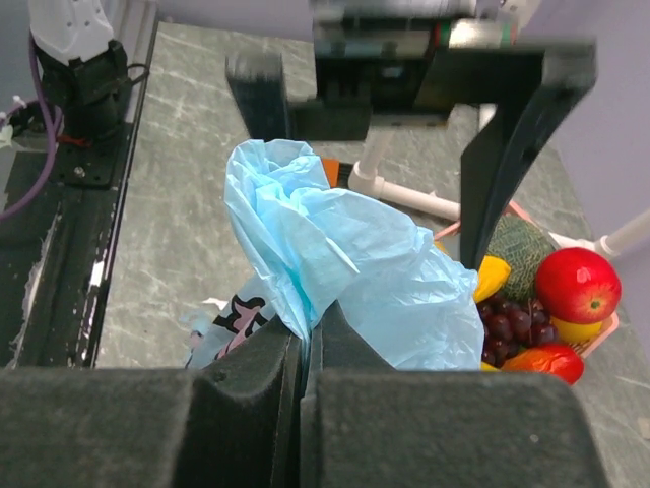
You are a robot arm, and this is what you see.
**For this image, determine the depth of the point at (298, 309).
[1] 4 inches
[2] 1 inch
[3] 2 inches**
[1]

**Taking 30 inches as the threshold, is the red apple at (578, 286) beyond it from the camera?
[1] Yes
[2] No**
[2]

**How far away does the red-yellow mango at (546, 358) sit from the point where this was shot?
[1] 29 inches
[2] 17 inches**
[2]

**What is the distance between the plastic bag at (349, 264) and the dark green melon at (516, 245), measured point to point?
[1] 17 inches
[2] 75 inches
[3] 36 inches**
[1]

